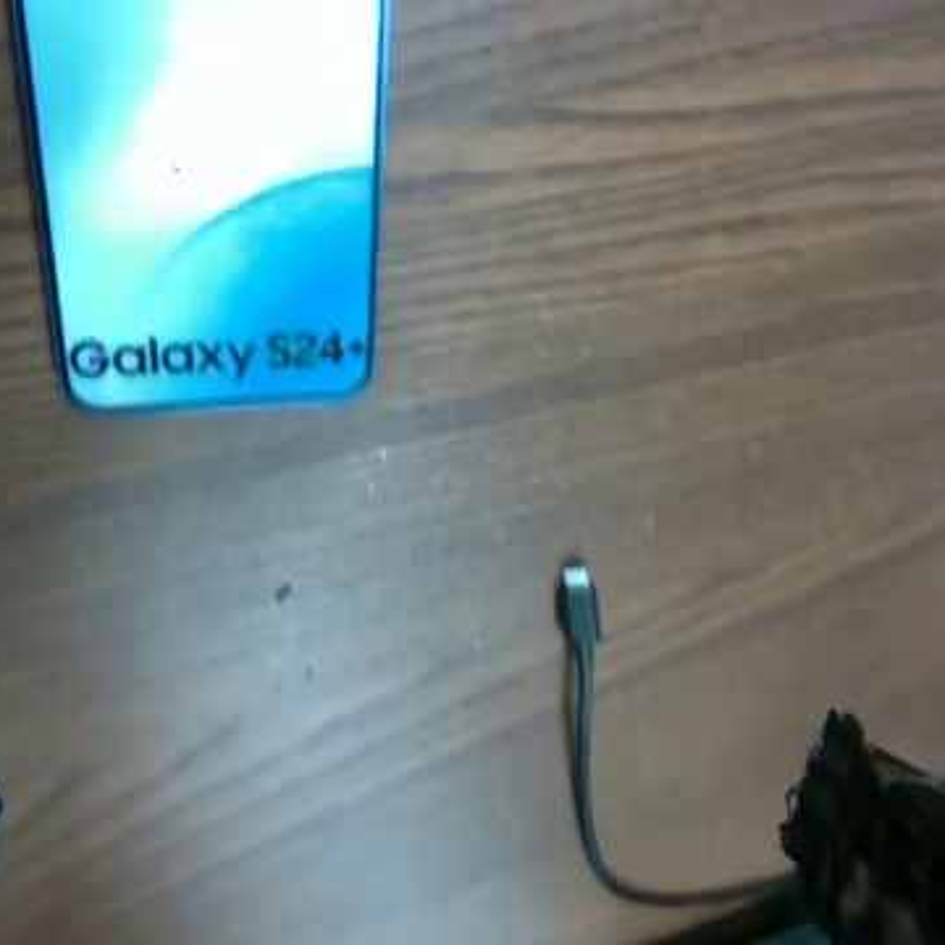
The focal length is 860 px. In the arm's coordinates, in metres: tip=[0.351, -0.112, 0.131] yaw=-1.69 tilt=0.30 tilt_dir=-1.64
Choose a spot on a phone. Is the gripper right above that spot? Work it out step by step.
Phone: at (200, 101)
Where the gripper would land: (243, 387)
Error right in the picture ≈ -0.005 m
Error up in the picture ≈ 0.066 m
Picture right, in the arm's axes = (cos(yaw), sin(yaw)) = (cos(-1.69), sin(-1.69)) = (-0.119, -0.993)
Picture up, in the arm's axes = (-sin(yaw), cos(yaw)) = (0.993, -0.119)
Move = error right * picture right + error up * picture up = -0.005 * (-0.119, -0.993) + 0.066 * (0.993, -0.119) = (0.066, -0.003) m
Goal = tip + move = (0.351, -0.112) + (0.066, -0.003) = (0.417, -0.115) m
Length of the move = sqrt(0.066^2 + (-0.003)^2) = 0.066 m
Lined up (within 0.02 m)? 0.066 >= 0.02, so no
